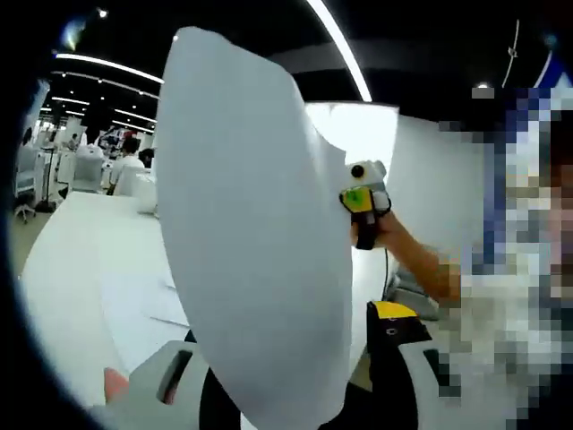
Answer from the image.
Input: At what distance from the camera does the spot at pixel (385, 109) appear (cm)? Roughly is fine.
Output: Around 248 centimetres.
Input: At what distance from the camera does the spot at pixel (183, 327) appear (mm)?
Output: Around 211 millimetres.
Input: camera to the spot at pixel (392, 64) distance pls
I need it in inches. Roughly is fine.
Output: Around 67 inches.
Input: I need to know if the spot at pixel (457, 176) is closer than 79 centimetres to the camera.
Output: Nope.
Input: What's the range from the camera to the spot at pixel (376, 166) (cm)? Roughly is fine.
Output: Around 30 centimetres.
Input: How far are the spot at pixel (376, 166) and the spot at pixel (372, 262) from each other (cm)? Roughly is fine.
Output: Around 85 centimetres.
